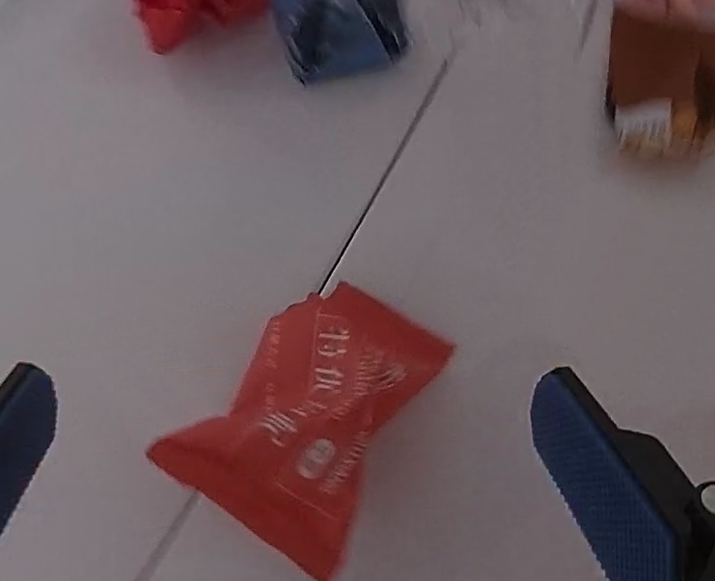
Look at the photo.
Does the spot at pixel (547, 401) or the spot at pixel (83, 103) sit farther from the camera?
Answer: the spot at pixel (83, 103)
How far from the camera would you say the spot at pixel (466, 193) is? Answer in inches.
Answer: 6.9in
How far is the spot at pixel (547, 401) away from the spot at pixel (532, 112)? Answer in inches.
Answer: 4.2in
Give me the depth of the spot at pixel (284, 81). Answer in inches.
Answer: 7.4in
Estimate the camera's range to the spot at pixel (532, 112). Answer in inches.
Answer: 7.1in
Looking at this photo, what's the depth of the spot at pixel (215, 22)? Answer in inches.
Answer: 7.3in
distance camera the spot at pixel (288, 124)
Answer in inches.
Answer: 7.2in
